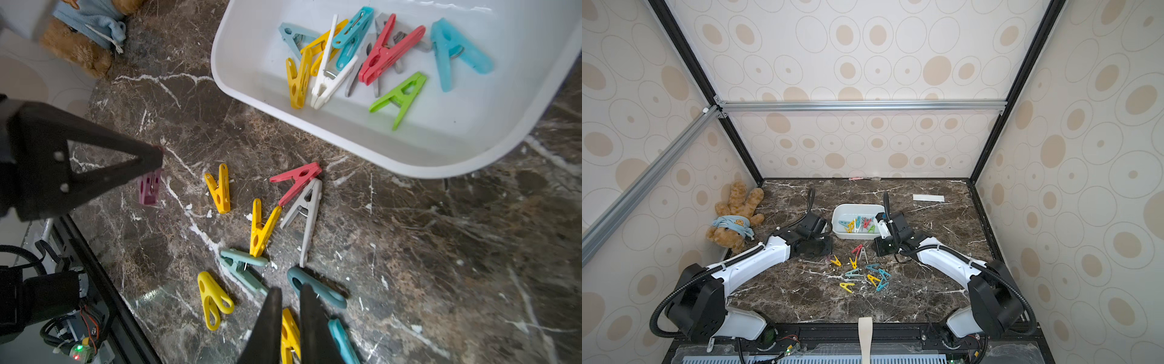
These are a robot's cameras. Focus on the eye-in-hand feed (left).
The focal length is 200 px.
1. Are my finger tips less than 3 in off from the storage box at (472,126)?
nope
